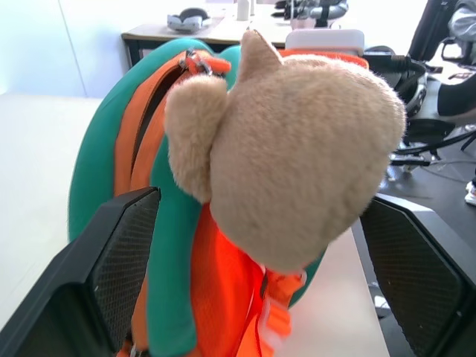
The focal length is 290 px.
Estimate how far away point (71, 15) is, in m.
0.840
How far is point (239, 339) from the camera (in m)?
0.224
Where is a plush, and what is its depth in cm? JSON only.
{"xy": [285, 152], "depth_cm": 7.9}
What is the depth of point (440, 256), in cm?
6.4
